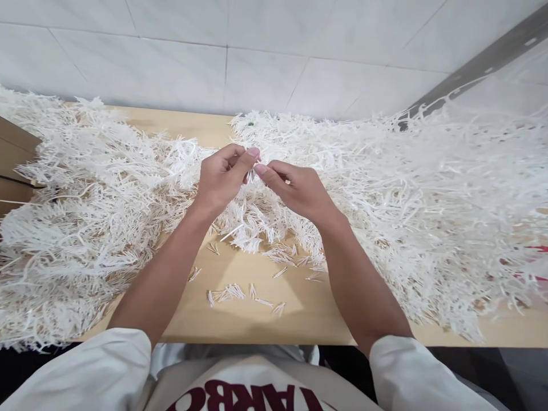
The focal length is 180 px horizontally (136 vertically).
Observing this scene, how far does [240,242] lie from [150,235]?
0.162m

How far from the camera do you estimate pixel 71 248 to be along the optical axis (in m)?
0.210

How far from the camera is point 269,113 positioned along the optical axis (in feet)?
1.492

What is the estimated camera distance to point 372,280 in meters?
0.269

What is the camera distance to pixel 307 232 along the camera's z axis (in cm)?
36.2

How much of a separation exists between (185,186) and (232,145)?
0.461 ft

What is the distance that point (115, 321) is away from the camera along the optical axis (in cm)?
17.7

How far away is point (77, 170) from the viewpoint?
25.2 centimetres

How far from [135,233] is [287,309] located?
312 mm

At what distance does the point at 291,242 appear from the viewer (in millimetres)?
361

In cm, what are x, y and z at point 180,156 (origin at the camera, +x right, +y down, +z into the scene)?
(-16.6, -11.8, 29.6)

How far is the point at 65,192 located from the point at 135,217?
16.4 centimetres

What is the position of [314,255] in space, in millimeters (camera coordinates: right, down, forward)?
(72, 123, 362)

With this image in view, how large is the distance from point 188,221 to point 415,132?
0.405 meters

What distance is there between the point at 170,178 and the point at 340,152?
0.324 meters

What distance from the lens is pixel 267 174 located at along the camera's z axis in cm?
22.7

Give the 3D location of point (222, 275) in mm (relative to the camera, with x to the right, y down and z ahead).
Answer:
(-90, 163, 305)

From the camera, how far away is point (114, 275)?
0.252m
